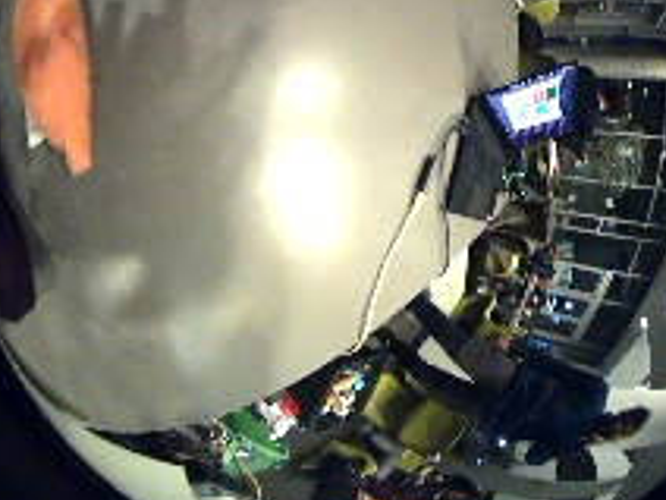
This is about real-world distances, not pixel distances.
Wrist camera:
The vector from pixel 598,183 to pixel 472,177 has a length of 667 cm.
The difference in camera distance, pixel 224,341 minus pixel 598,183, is -311 cm.
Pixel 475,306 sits 252 cm from the camera.
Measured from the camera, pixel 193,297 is 21 cm away.
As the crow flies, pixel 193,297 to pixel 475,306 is 295 cm.
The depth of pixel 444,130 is 35 cm.
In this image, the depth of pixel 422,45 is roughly 24 cm.
